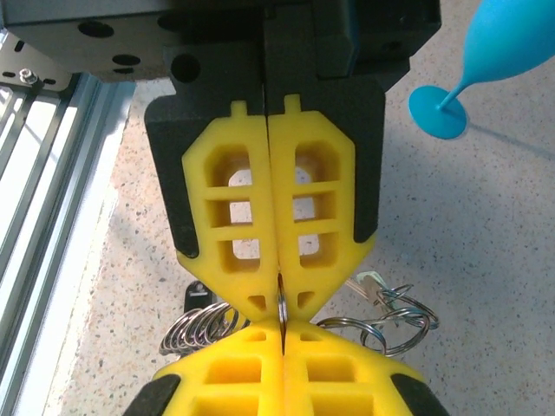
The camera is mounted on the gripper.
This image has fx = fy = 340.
Prompt: How far is pixel [509, 74] located from pixel [284, 23], in centimeters? Round it.
Response: 32

Prompt: I'm trying to tell which is farther from the camera, pixel [59, 395] or pixel [284, 23].
Response: pixel [59, 395]

Prompt: From the viewpoint of this shot, is pixel [509, 74] under 20 cm away? Write 1 for yes and 0 for no.
Response: 0

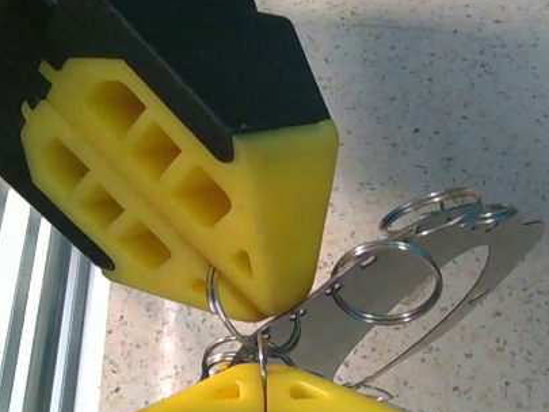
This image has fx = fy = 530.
Prompt: How far is pixel [164, 278] located from pixel [548, 56], in centimeters? Round it.
Response: 30

Prompt: I'm trying to tell which is farther from the camera, pixel [373, 199] or pixel [164, 278].
Response: pixel [373, 199]

Prompt: From the viewpoint of this shot, is pixel [548, 56] under 70 cm away? Write 1 for yes and 0 for no.
Response: 1

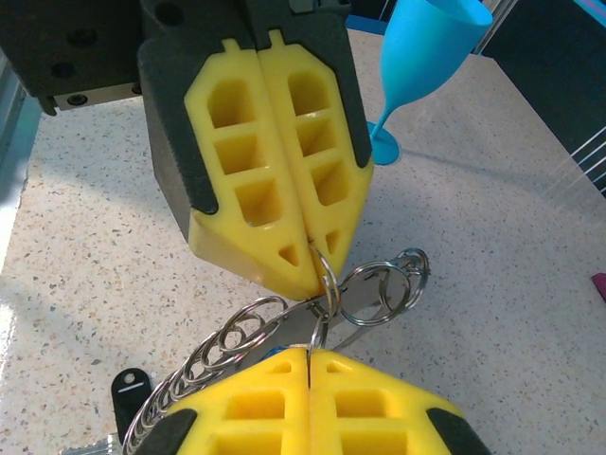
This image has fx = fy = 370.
Prompt: How far is pixel [382, 360] located from pixel [20, 208], in centimeters? Round it.
Response: 30

Prompt: I'm trying to tell which is farther from the camera, pixel [189, 142] or pixel [519, 162].
Response: pixel [519, 162]

Prompt: From the viewpoint of this shot, is pixel [382, 360] under 47 cm away? Write 1 for yes and 0 for no.
Response: 1

